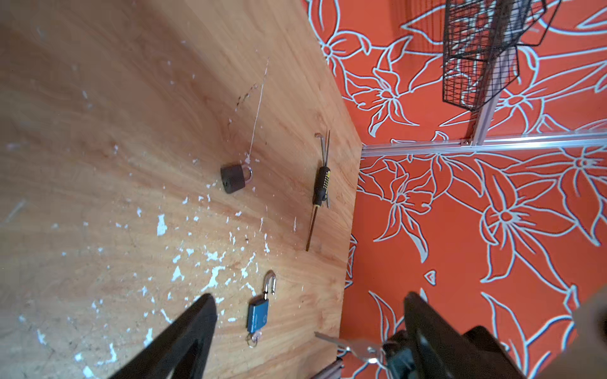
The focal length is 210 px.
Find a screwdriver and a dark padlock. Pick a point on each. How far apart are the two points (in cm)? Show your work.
Screwdriver: at (321, 183), depth ≈ 50.8 cm
Dark padlock: at (232, 172), depth ≈ 28.5 cm
Difference across the image ≈ 13.3 cm
Depth difference = 50.8 - 28.5 = 22.3 cm
Distance = √(difference across the image² + depth difference²) = √(13.3² + 22.3²) = 26.0 cm
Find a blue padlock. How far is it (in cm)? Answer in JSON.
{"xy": [258, 305], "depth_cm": 32.8}
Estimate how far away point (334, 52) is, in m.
0.576
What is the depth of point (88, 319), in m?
0.173
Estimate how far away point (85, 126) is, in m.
0.170
